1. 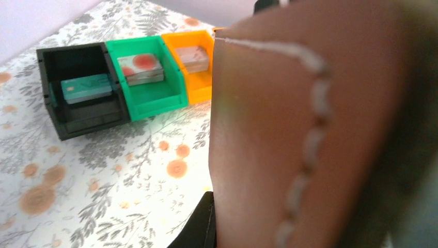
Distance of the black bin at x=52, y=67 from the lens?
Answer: 43.7 cm.
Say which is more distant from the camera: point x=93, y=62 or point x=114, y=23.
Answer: Point x=114, y=23.
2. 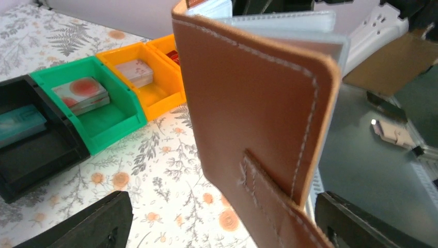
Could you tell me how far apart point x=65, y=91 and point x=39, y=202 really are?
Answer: 21.1 cm.
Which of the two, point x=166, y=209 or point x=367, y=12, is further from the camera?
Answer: Point x=367, y=12.
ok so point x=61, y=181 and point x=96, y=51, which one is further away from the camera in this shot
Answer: Point x=96, y=51.
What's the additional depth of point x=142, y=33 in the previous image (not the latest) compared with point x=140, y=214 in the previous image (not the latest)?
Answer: 26.7 cm.
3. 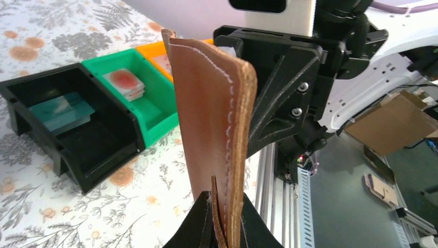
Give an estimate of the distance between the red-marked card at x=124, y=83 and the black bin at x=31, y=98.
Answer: 15.2 cm.
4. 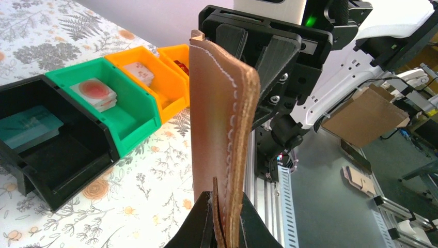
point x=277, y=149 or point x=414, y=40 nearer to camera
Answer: Point x=414, y=40.
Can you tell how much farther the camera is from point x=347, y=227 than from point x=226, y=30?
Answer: 45.7 cm.
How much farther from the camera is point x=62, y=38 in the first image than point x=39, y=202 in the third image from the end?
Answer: 21.2 cm.
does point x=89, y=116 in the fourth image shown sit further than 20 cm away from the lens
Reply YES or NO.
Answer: YES.
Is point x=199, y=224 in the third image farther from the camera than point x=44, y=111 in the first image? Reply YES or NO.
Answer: NO.
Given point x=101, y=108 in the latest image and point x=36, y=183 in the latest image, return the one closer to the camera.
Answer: Point x=36, y=183 in the latest image.
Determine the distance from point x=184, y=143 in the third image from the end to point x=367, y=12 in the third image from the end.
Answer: 66.7 cm.
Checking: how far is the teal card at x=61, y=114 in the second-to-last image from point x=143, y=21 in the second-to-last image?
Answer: 43.2 cm.
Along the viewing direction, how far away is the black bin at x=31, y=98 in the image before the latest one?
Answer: 33.8 cm.
